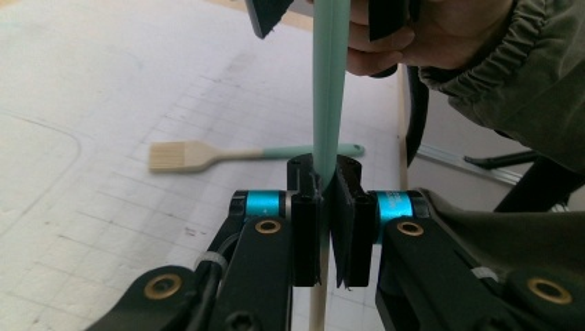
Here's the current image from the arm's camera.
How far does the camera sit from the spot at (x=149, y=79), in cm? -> Roughly 32.5 centimeters from the viewpoint.
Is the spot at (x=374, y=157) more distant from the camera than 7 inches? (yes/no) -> yes
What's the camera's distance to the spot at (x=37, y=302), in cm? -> I'd estimate 17.4 centimeters.
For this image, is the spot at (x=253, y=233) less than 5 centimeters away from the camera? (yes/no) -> no
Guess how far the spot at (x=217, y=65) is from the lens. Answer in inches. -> About 14.4 inches from the camera.
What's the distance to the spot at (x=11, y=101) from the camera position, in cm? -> That's 27.0 centimeters.
